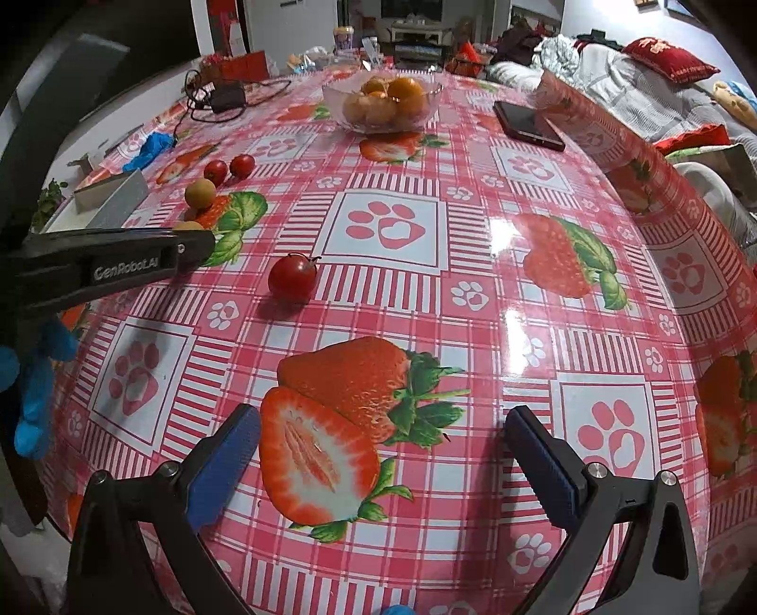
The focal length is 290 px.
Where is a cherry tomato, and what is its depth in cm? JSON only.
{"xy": [293, 274], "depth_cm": 12.6}
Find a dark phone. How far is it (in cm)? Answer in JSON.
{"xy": [521, 122], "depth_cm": 27.6}
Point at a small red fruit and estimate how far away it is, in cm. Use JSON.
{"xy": [216, 169], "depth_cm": 19.8}
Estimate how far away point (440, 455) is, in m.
0.104
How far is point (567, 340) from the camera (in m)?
0.129
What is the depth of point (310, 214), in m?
0.177
